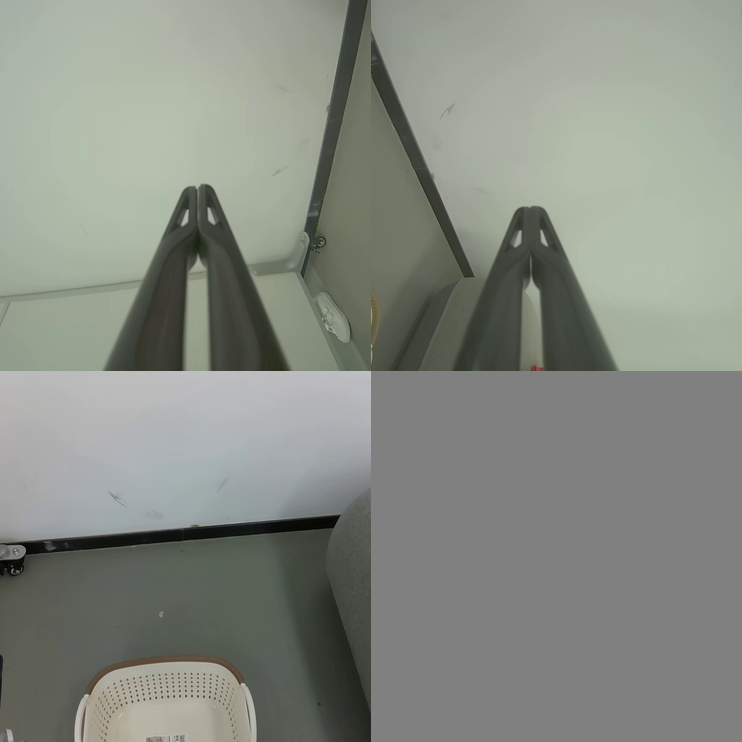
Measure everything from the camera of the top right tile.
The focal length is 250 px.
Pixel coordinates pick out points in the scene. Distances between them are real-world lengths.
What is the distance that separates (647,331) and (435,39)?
1328mm

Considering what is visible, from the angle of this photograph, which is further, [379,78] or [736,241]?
[736,241]

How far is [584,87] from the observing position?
60.9 centimetres

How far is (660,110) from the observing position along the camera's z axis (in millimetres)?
632

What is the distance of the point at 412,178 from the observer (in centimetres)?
72.8

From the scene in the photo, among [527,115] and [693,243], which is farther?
[693,243]

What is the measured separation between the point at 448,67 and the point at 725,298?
119.5 centimetres

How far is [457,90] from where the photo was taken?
2.013 feet

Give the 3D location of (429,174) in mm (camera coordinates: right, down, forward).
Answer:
(-395, -34, 752)

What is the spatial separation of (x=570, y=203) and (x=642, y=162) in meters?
0.24

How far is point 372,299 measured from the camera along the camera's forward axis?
377 millimetres

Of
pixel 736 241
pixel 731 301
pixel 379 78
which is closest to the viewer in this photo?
pixel 379 78

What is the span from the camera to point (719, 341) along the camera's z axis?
1130 mm

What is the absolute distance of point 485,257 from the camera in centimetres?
94.4

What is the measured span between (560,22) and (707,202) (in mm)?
622

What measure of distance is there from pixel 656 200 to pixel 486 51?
61.2 cm

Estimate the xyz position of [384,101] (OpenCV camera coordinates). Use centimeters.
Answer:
(-45.9, -22.5, 62.4)

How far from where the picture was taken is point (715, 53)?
0.55m

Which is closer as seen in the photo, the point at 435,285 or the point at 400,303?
the point at 400,303

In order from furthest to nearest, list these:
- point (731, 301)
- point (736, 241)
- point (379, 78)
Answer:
point (731, 301) > point (736, 241) > point (379, 78)

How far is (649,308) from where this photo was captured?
1.05 m

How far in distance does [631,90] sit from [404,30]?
553 millimetres

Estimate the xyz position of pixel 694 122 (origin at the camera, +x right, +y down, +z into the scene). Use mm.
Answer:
(336, -154, 637)
